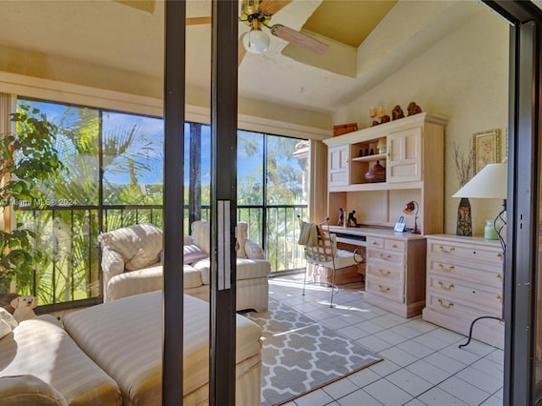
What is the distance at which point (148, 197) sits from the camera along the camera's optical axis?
0.72 meters

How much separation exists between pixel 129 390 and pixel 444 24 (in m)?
4.17

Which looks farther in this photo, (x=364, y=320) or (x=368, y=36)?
(x=368, y=36)

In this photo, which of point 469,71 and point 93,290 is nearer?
point 93,290

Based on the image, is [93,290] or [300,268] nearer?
[93,290]

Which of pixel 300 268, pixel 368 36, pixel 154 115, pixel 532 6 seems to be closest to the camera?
pixel 154 115

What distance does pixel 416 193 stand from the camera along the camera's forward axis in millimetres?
3649

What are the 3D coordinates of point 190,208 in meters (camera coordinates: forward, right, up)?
(0.71, -0.20, -0.01)

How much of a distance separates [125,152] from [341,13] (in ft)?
11.8

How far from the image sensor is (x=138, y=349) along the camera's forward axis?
800 mm

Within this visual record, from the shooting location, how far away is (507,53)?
2.86 m

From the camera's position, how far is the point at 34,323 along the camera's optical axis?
2.47 ft

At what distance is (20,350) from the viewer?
2.37 feet

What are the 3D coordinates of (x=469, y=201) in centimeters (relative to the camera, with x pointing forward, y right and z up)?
(315, 214, 1)

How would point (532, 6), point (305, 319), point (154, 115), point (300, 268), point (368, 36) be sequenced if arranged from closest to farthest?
point (154, 115) → point (532, 6) → point (305, 319) → point (368, 36) → point (300, 268)

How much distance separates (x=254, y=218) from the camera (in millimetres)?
4356

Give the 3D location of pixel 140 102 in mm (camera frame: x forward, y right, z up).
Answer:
(711, -332, 256)

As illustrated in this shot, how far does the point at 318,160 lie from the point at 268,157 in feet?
2.73

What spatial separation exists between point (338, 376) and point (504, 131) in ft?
9.26

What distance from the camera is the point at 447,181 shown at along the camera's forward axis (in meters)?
3.38

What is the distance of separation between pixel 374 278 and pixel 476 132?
1.93m

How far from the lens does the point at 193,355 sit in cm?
72

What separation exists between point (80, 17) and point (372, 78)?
396 centimetres
